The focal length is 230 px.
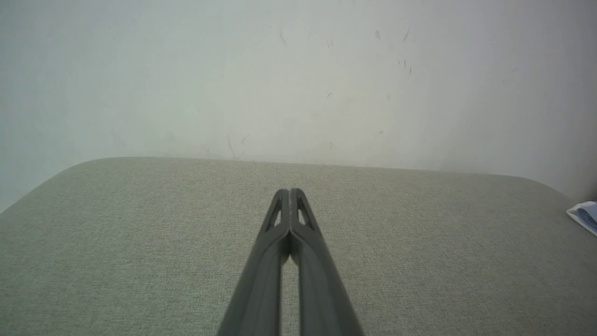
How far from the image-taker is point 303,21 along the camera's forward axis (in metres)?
0.47

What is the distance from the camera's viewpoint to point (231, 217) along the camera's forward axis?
30.2 cm

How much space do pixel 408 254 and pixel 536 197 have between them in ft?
1.29

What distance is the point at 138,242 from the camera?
257mm

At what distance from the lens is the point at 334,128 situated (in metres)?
0.59

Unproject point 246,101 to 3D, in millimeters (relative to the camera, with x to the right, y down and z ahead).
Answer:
(-121, -145, 548)

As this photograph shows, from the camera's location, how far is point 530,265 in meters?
0.27

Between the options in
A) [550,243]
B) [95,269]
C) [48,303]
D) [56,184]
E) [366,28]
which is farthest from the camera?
[366,28]

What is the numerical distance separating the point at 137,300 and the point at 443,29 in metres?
0.69

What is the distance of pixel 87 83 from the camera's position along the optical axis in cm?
50.5

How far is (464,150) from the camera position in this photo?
0.65 metres

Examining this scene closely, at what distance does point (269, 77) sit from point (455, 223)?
1.483 feet

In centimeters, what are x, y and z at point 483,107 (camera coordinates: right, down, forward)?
(48.9, -14.5, 58.7)

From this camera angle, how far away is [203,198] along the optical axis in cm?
33.8

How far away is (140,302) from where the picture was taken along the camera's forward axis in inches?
7.89

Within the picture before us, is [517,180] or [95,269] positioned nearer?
[95,269]

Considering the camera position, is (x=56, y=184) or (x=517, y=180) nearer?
(x=56, y=184)

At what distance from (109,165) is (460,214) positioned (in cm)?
61.4

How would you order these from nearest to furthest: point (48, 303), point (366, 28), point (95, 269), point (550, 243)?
point (48, 303)
point (95, 269)
point (550, 243)
point (366, 28)

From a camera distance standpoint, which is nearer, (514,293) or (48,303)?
(48,303)

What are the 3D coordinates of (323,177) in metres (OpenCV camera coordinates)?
(0.049, 0.028, 0.425)

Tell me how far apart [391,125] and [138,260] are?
23.00 inches

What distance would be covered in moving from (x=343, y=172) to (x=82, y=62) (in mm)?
613
